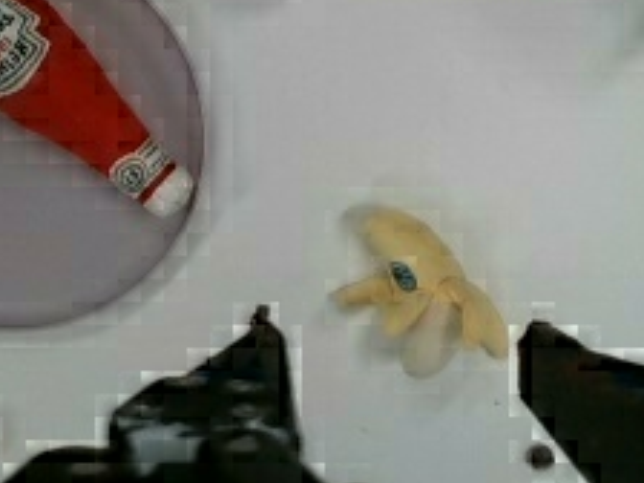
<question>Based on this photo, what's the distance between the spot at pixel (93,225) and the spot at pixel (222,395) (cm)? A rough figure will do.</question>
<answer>47 centimeters</answer>
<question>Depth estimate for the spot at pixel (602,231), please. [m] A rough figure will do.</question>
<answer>0.63 meters</answer>
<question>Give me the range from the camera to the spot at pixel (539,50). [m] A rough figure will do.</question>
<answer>0.62 meters</answer>
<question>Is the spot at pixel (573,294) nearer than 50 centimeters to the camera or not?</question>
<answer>no</answer>
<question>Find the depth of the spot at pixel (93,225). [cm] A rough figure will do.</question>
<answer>58 centimeters</answer>
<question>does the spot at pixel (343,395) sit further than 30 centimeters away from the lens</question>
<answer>yes</answer>
